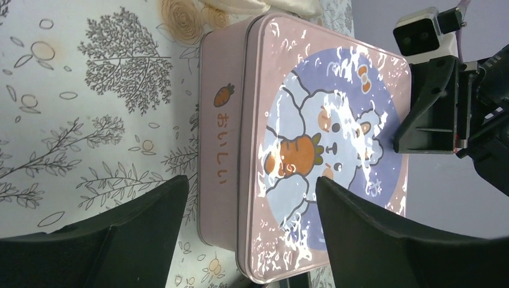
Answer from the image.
Query: Would the gripper have to move left or right to meet the pink box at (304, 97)? Tell me briefly.
Result: Right.
Query: What's the approach distance from the fingertips to the pink box? Tell me briefly.
Result: Looks like 2.6 inches.
